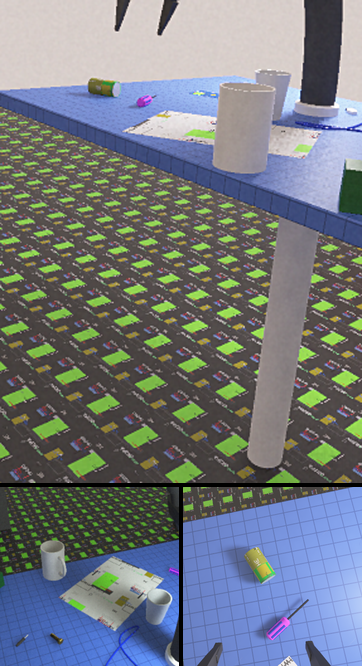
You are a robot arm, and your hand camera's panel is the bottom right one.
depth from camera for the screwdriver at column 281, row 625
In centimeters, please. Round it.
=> 27 cm
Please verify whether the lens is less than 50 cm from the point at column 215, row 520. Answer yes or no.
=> Yes
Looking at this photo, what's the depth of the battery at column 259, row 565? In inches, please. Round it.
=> 11 in
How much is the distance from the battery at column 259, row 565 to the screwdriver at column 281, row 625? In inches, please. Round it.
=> 4 in
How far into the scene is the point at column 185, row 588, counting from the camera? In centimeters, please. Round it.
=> 30 cm
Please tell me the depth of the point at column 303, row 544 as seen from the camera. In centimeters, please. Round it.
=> 31 cm
